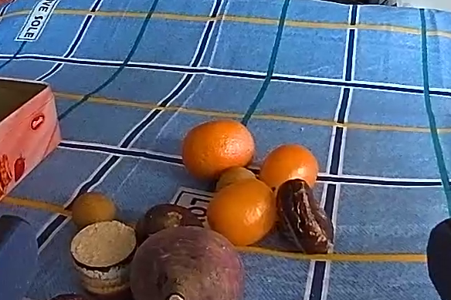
The orange is the target. Does the big dark purple fruit at <188, 276> need to go farther from the camera or closer to it to reach it? Answer with one word.

farther

How should the fruits at <225, 216> be displaced, using the camera's left/right, up/down and forward/back directions, so that it sits where the orange at <218, 150> is? In inches, please.

left: 0.2 in; up: 1.2 in; forward: 1.8 in

Is the orange narrow enough for a 0.86 in grip?

nope

Considering only the vertical axis of the image, is the big dark purple fruit at <188, 276> down or up from the orange?

down

